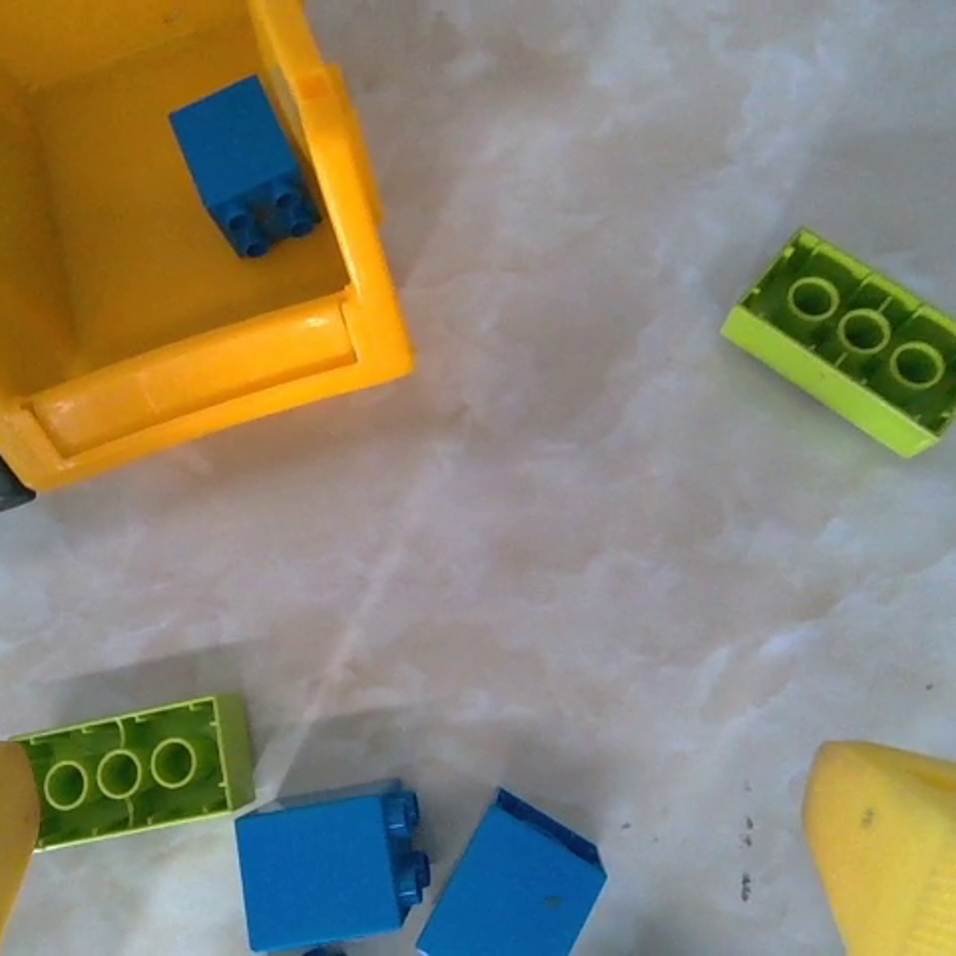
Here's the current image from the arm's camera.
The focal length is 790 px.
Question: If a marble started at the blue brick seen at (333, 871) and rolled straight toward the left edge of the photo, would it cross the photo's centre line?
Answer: no

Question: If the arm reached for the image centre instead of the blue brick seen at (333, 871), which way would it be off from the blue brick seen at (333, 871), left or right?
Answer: right

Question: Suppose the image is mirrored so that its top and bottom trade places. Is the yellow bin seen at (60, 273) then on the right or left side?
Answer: left

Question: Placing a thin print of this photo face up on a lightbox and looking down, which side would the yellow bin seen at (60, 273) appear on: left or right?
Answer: left

